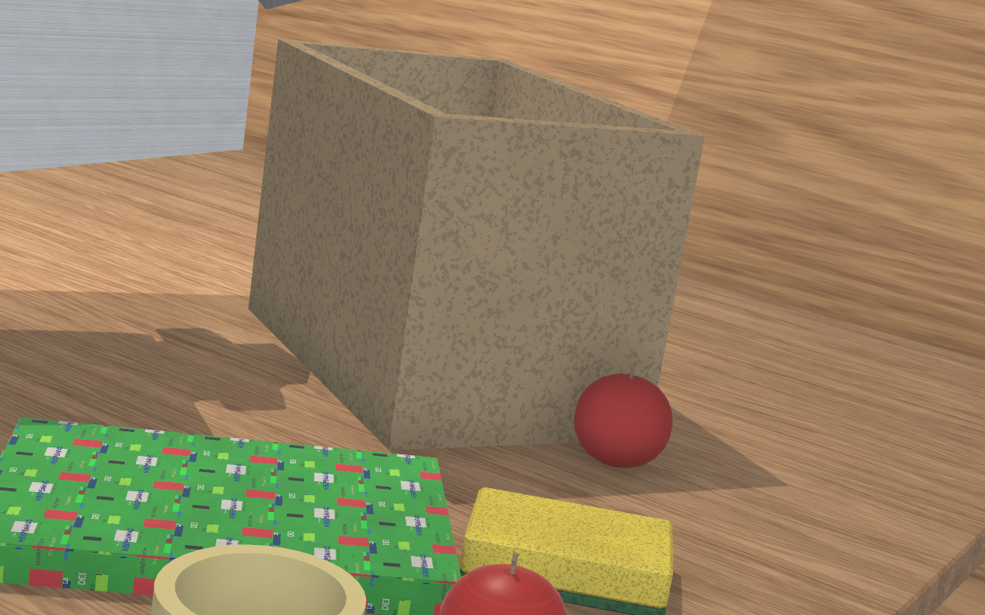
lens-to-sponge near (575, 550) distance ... 83.3 centimeters.
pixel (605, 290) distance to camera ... 104.7 centimeters.
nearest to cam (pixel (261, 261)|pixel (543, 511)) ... Pixel (543, 511).
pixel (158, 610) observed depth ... 67.0 centimeters.
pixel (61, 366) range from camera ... 107.0 centimeters.
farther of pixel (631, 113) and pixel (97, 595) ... Pixel (631, 113).
